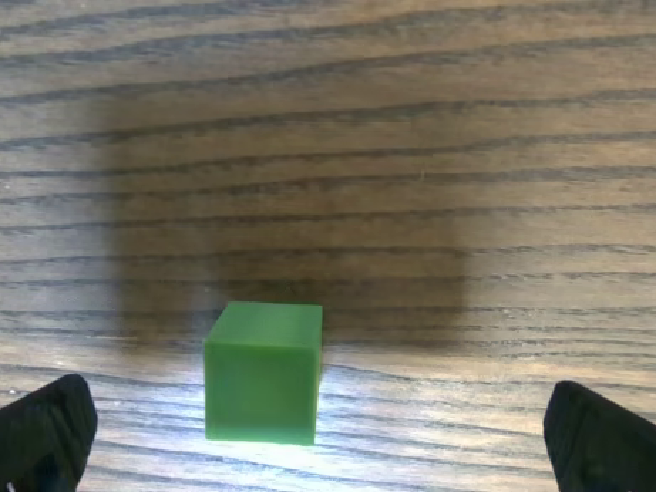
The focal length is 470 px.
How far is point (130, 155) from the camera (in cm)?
12.3
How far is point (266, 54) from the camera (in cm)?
11.6
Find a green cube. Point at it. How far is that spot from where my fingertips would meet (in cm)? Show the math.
Where the fingertips would meet: pixel (318, 404), depth: about 9.9 cm
Green cube: pixel (263, 343), depth: about 10.5 cm
Forward = object depth - fingertip depth = 10.5 - 9.9 = 0.6 cm
Right of the fingertips: about -1.2 cm
Down from the fingertips: about -1.2 cm
Straight-line distance = sqrt(forward^2 + right^2 + down^2) = sqrt(0.6^2 + (-1.2)^2 + (-1.2)^2) = 1.8 cm
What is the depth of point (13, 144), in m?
0.12
